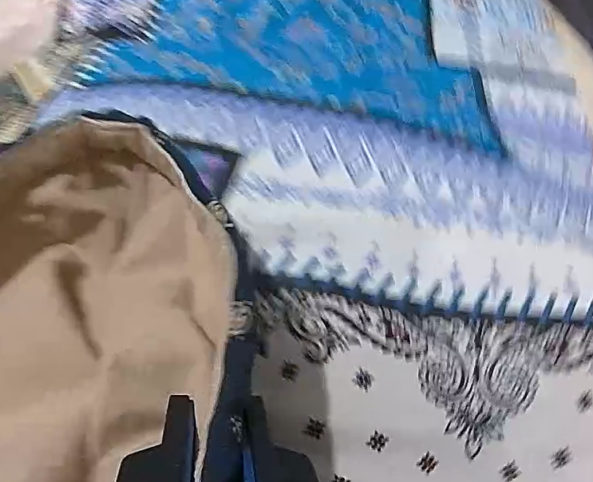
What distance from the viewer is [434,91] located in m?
0.307

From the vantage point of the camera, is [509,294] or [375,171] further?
[375,171]

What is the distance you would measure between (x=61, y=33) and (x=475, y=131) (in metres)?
0.412

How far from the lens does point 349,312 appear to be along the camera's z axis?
18.1 centimetres

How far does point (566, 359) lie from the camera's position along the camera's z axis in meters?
0.166

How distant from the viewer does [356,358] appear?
17.1 centimetres

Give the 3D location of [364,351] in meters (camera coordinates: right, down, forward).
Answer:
(0.025, 0.039, 0.173)

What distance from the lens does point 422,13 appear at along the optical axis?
0.355 m

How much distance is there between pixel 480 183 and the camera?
22.9cm

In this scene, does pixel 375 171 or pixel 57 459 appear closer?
pixel 57 459

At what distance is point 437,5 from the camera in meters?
0.356

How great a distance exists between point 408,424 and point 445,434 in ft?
0.047

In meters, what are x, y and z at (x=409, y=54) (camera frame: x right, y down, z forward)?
(0.087, -0.136, 0.338)

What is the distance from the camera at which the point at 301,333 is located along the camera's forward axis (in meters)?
0.176

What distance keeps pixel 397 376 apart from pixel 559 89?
27.9 cm

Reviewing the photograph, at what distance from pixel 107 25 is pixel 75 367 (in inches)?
12.01

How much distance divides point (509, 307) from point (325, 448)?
0.091 metres

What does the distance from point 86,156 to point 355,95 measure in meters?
0.159

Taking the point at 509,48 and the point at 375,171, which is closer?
the point at 375,171

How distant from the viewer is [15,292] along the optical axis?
6.23 inches

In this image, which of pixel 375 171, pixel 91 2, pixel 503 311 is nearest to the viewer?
pixel 503 311

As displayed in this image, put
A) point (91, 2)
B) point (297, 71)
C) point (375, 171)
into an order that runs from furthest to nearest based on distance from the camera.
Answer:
point (91, 2), point (297, 71), point (375, 171)

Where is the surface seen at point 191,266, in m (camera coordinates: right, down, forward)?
(-0.033, 0.008, 0.155)
